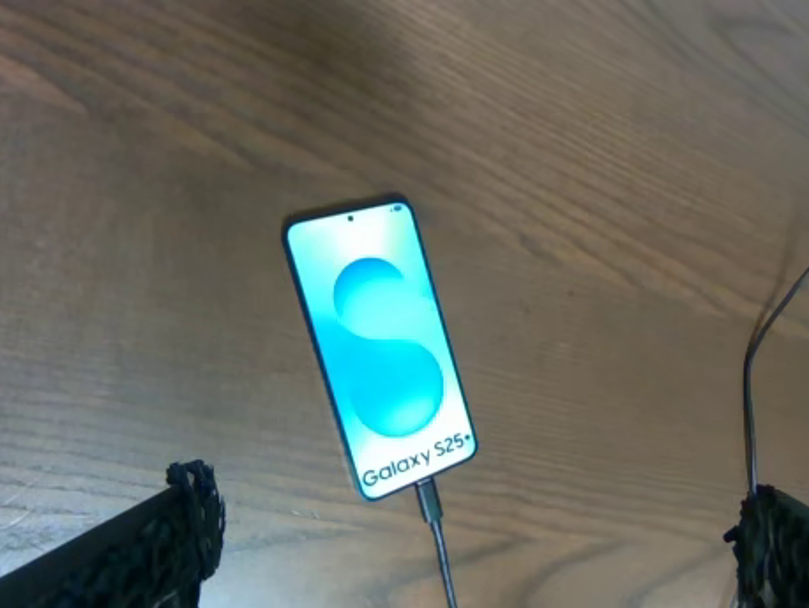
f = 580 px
Question: gripper to the phone at (352,244): go left or go right?
Answer: Left

Question: How far ahead along the tool axis is the phone at (352,244) from the TCP?
Answer: About 22.6 centimetres

